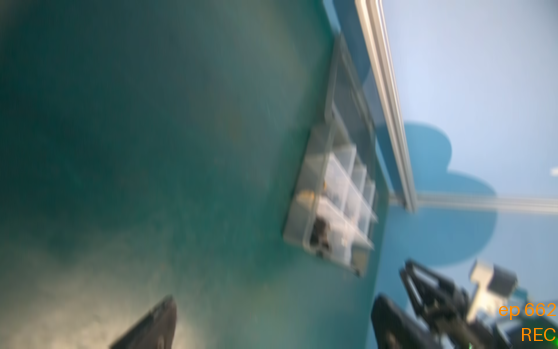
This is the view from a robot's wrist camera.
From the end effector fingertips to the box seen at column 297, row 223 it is 7.2 inches.
